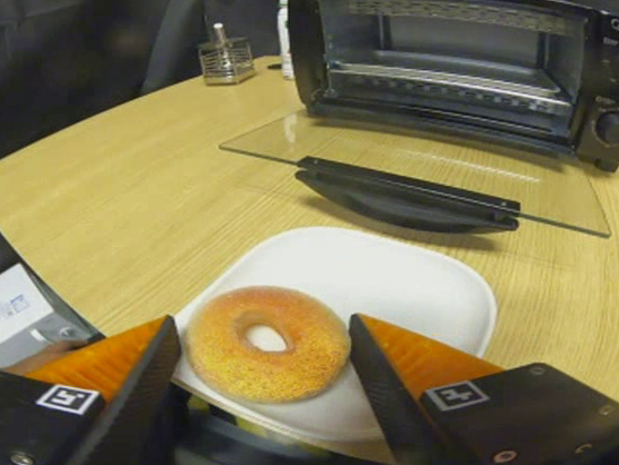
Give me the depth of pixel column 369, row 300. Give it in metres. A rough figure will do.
0.20 m.
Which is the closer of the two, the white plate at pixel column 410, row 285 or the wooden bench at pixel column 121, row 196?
The white plate.
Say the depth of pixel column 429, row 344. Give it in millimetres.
123 mm.
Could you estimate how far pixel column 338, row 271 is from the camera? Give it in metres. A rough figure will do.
0.22 m.
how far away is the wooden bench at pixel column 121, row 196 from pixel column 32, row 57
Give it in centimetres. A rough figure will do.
79 cm.
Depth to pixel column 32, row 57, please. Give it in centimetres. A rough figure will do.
62 cm.
